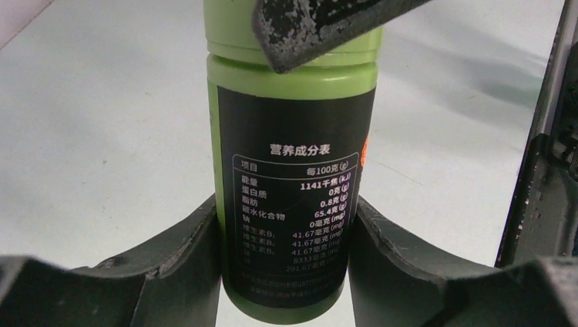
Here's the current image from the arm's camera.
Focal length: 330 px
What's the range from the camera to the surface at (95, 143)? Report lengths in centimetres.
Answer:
Maybe 41 cm.
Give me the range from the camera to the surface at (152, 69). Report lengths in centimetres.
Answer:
The camera is 46 cm from the surface at (152, 69).
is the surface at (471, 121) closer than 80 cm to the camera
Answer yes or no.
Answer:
yes
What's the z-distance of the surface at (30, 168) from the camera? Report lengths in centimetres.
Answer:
About 40 cm from the camera.
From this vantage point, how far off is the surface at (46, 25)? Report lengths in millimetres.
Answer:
487 mm, roughly.
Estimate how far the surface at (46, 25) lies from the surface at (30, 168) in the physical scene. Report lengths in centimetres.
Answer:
Roughly 23 cm in a straight line.
